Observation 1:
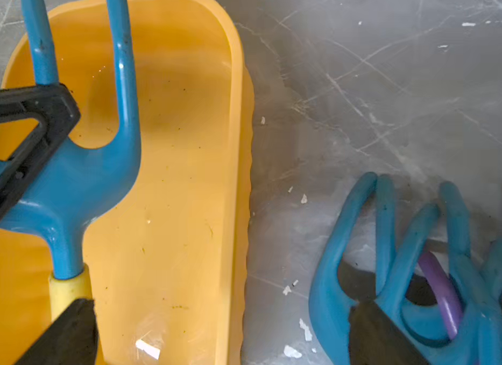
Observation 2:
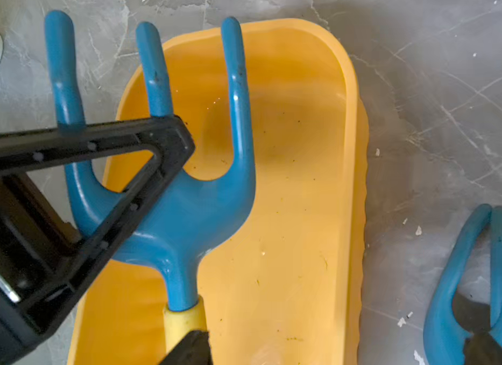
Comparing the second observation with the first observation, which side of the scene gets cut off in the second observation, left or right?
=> right
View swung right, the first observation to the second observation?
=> no
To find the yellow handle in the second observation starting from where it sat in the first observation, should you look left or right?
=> right
